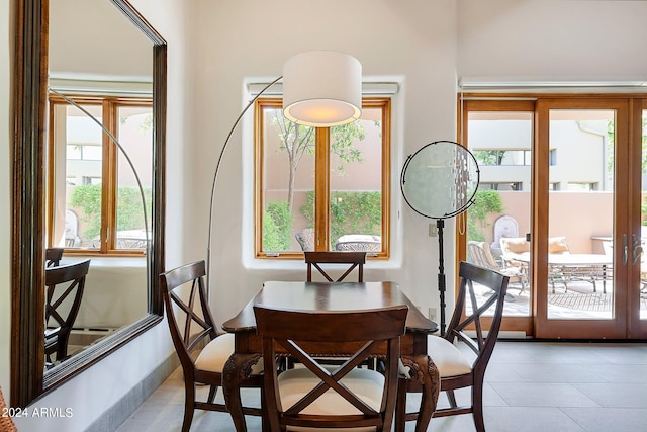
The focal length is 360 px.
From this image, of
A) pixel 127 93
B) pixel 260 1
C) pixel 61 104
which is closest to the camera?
pixel 61 104

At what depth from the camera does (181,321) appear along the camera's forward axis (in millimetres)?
2893

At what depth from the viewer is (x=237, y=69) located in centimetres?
314

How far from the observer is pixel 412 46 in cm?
313

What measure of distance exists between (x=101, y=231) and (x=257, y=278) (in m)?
1.44

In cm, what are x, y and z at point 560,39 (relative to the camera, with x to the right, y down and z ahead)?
(216, -160, 323)

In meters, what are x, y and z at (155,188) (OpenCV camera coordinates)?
(-1.17, -0.19, 2.47)

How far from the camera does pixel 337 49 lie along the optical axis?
3.15 meters

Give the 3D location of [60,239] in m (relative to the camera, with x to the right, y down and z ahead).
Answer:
(-1.20, 0.11, 1.62)

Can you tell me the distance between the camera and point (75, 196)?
1728mm

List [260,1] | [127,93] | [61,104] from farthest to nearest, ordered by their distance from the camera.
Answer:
[260,1]
[127,93]
[61,104]

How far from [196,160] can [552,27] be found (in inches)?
135

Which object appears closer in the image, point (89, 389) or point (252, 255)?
point (89, 389)

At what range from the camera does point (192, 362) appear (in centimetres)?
182

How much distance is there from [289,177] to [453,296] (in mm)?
1863

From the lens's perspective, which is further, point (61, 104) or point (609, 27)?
point (609, 27)

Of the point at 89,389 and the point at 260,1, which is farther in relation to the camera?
the point at 260,1

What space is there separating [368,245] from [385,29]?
6.43 feet

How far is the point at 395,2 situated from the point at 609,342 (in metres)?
3.74

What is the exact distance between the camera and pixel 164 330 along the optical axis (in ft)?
8.53

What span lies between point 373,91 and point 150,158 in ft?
6.53

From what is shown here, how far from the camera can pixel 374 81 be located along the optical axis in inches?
126

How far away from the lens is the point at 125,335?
2070 mm
